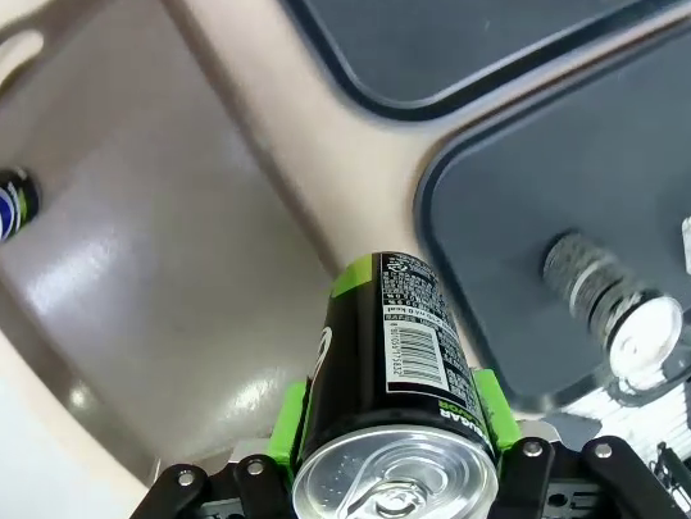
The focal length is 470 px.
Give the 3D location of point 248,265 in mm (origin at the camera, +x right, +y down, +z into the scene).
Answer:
(-69, 4, 323)

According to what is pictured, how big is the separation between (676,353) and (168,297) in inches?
26.09

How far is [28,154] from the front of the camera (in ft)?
0.929

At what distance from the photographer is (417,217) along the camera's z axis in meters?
0.310

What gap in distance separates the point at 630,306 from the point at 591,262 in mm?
56

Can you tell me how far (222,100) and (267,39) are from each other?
0.158ft

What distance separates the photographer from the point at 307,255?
12.64 inches

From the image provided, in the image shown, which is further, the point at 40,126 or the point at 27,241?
the point at 27,241

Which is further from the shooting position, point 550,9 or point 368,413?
point 550,9

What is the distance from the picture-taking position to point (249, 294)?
0.332 metres

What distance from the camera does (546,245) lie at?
1.065 feet

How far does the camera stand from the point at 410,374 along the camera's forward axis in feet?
0.390

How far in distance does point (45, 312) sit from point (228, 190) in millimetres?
200

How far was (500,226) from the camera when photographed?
0.317 m

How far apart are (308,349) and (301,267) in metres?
0.068

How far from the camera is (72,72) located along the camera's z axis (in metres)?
0.263

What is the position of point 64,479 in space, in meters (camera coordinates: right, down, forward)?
(-0.334, 0.260, 0.437)

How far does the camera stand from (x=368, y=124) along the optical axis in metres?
0.289

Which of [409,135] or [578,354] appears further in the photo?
[578,354]

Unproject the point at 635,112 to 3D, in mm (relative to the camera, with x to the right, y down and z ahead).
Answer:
(212, -109, 284)

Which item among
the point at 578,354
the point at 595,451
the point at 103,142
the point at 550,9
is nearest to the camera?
the point at 595,451

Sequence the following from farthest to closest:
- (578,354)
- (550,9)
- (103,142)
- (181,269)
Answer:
(578,354), (181,269), (103,142), (550,9)

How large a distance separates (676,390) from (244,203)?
72.0 cm
